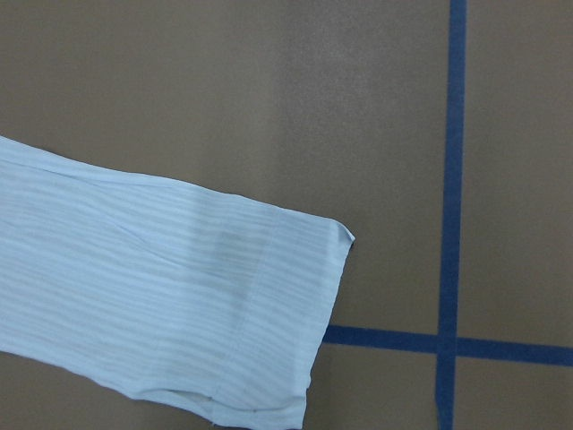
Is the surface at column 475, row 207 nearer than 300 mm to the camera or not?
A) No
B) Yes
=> B) Yes
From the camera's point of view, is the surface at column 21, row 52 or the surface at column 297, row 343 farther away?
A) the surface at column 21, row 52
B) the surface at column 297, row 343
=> A) the surface at column 21, row 52
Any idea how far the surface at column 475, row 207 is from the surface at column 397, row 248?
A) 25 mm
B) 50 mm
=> B) 50 mm
